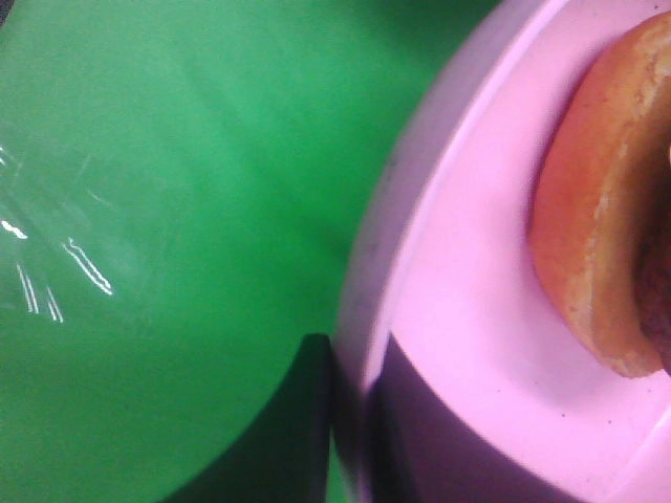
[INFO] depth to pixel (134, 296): 0.197m
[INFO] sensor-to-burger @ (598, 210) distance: 0.133m
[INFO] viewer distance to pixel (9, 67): 0.165m
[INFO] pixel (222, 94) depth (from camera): 0.200m
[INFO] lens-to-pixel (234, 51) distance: 0.200m
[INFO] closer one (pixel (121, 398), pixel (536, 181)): pixel (536, 181)
